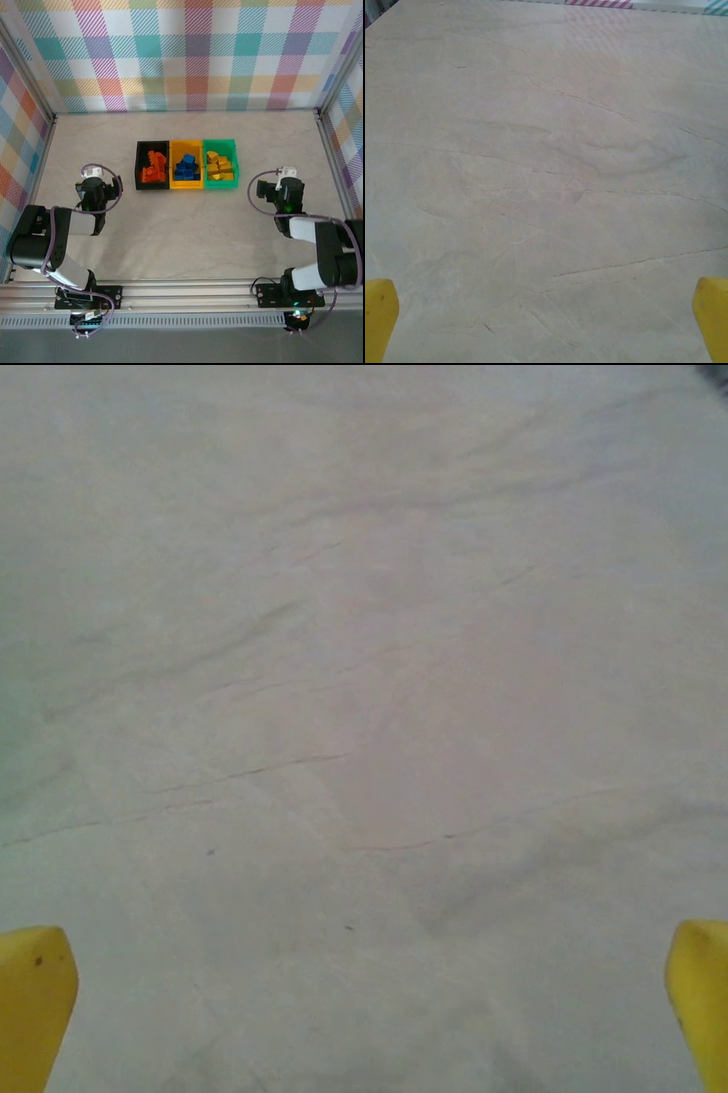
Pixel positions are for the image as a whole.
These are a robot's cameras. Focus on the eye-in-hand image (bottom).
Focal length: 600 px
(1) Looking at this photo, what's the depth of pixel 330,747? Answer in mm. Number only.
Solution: 189
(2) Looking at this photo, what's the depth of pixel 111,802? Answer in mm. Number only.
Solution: 176
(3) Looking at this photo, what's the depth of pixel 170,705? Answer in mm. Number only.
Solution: 197
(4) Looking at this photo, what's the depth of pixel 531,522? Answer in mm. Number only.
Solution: 259
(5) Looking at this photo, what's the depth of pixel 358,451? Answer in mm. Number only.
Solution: 286
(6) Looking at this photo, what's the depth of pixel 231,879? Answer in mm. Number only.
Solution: 163
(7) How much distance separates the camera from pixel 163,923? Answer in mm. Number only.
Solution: 156
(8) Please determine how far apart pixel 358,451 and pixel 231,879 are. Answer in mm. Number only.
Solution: 216
